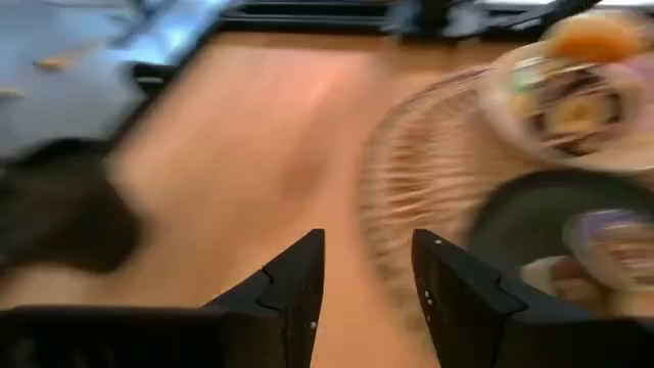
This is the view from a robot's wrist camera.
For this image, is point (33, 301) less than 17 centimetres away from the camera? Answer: Nope.
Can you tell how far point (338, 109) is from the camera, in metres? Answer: 0.424
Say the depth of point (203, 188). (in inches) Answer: 14.6
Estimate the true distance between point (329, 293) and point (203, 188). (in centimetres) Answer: 18.8
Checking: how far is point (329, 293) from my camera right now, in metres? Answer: 0.287
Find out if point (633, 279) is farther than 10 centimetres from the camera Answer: Yep.
